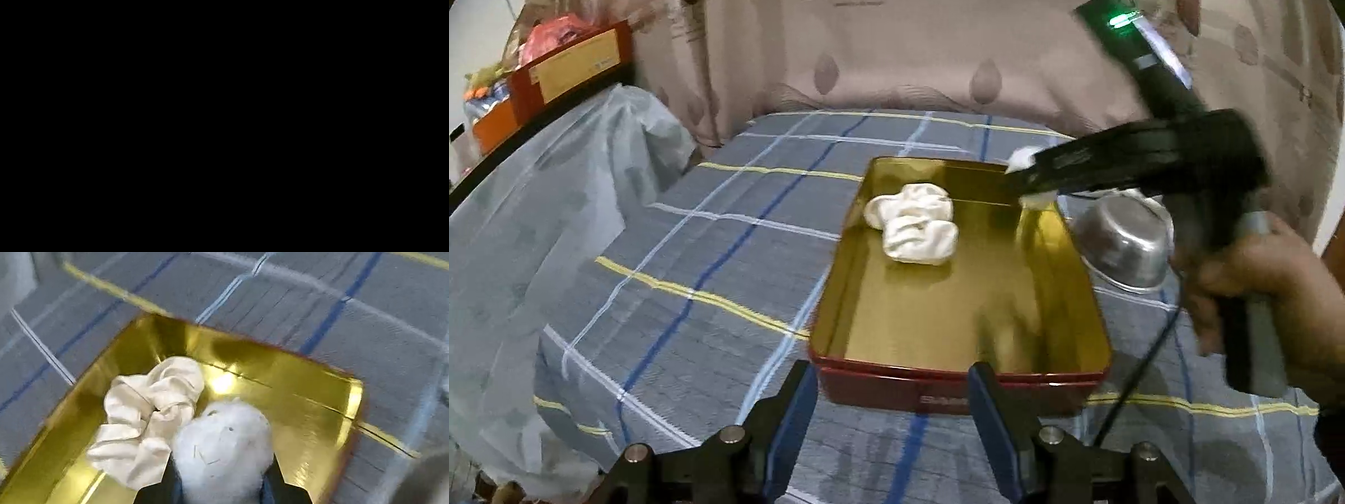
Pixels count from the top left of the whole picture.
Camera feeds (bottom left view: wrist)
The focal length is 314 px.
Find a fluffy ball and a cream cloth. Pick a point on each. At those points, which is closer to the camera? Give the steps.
Fluffy ball: at (222, 463), depth ≈ 10.3 cm
Cream cloth: at (147, 421), depth ≈ 19.6 cm
Compare the depths: 10.3 < 19.6
Closer: fluffy ball
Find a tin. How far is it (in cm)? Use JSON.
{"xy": [325, 391], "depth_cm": 19.0}
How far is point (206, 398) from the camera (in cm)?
22.8
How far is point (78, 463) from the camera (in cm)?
21.7
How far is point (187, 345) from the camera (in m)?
0.238
